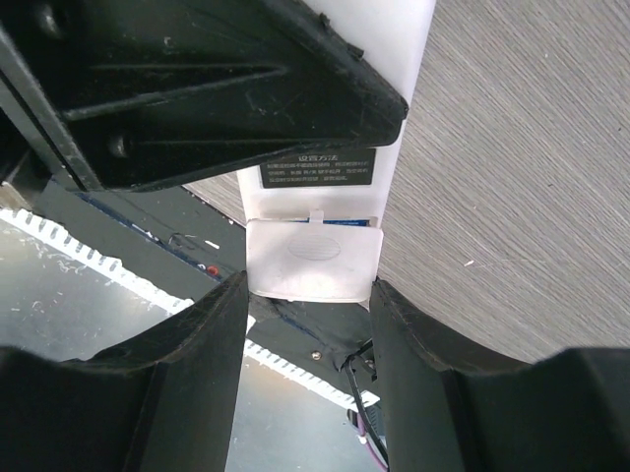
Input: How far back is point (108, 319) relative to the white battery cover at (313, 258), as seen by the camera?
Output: Point (108, 319) is 24.8 centimetres farther back.
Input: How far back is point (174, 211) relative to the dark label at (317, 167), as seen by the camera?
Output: Point (174, 211) is 20.2 centimetres farther back.
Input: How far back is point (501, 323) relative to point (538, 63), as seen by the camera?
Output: Point (501, 323) is 12.1 centimetres farther back.
